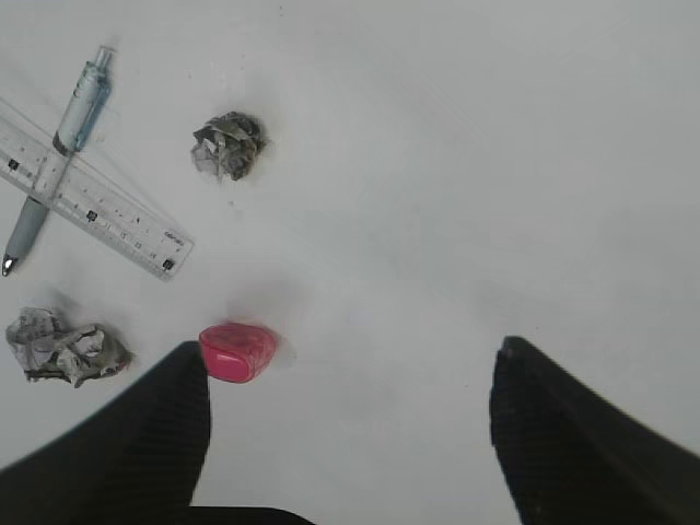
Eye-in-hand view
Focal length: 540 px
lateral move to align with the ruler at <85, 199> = 14.4 cm left
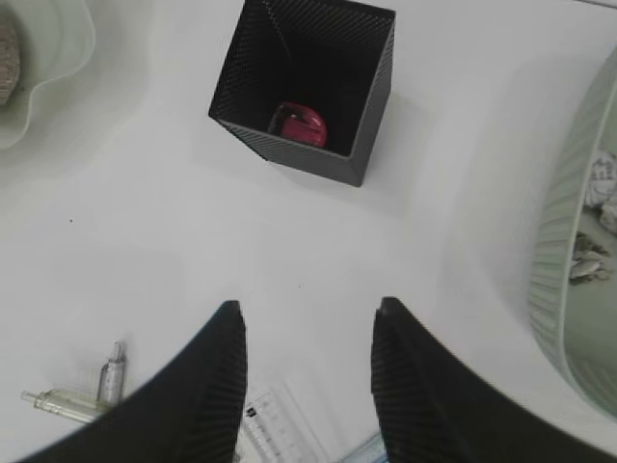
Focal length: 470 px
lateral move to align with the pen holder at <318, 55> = 1.2 cm right
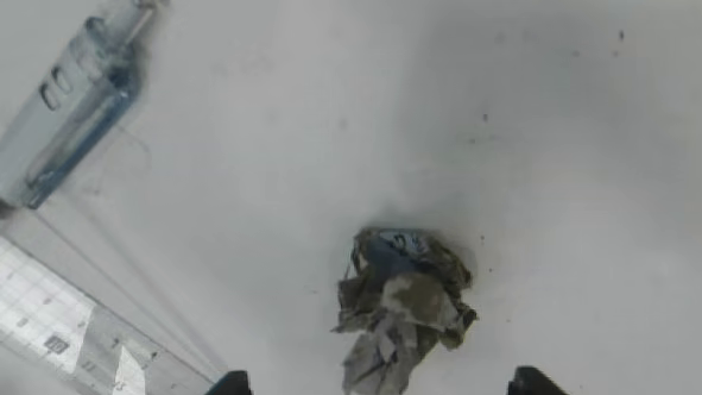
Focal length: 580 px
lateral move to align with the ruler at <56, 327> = 8.6 cm left
